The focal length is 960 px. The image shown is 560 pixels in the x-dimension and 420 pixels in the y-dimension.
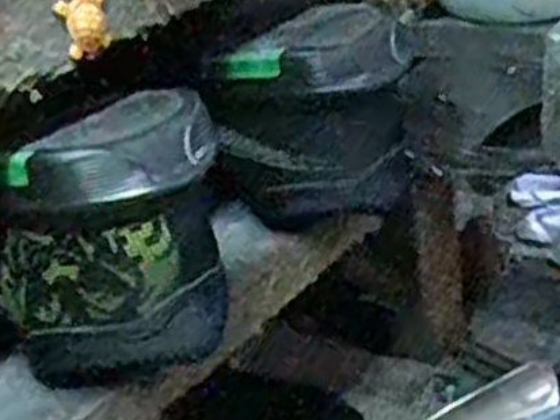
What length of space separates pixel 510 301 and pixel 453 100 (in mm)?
181

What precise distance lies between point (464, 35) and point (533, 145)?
3.79 inches

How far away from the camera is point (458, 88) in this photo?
62.6cm

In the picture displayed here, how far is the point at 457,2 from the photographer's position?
590mm

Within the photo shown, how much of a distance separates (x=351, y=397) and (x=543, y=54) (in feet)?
1.02

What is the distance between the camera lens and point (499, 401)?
67.6cm

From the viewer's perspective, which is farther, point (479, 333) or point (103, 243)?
point (479, 333)

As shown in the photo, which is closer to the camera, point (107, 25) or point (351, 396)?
point (107, 25)

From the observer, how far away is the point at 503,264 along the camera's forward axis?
709mm

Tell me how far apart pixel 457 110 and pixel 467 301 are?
0.17 metres

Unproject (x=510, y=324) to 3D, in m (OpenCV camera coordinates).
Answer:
(0.180, 0.090, 0.736)

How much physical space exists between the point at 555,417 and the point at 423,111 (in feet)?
0.78

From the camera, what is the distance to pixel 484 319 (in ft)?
2.44

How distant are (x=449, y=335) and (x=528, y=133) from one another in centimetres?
20.1

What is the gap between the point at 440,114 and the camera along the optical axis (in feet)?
2.13

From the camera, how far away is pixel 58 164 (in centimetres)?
42.2

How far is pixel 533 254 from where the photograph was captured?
0.69 metres

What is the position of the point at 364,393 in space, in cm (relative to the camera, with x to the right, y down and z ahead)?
(6.6, 14.3, 74.9)

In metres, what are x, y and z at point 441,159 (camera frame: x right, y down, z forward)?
(0.115, -0.036, 0.675)

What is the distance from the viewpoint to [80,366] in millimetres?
482
